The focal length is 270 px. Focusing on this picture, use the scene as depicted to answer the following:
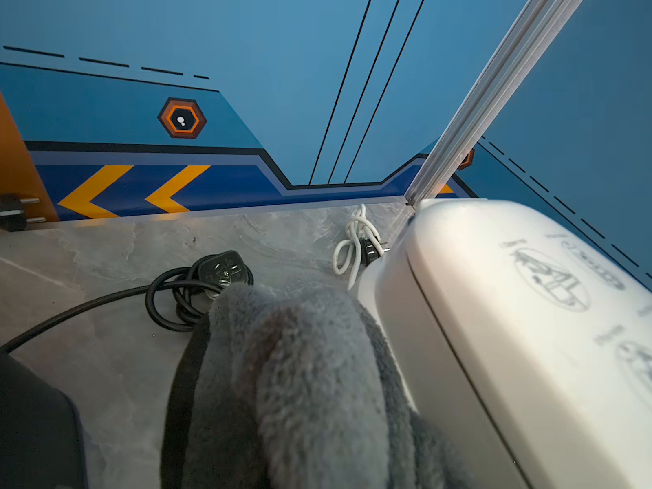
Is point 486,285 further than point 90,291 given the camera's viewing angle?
No

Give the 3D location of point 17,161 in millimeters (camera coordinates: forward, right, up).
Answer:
(256, -295, 75)

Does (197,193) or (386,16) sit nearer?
(386,16)

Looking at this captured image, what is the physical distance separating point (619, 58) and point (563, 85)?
5.6cm

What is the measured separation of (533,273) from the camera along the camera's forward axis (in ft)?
0.281

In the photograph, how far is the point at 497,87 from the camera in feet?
1.441

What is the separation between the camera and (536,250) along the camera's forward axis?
0.312 feet

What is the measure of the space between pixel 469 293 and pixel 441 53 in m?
0.422

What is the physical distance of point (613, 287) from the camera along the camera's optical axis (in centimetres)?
9.3

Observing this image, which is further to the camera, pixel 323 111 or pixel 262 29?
pixel 323 111

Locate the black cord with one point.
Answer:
(194,291)

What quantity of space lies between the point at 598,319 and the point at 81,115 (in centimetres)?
37.7

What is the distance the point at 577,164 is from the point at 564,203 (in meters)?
0.054

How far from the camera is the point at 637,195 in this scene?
13.62 inches

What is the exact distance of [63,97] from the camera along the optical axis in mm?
237

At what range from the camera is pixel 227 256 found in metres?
0.284

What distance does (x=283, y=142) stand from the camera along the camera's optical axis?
378 mm

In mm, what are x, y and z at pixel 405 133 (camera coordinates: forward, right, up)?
(473, 137, 181)

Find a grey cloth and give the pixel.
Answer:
(300, 381)
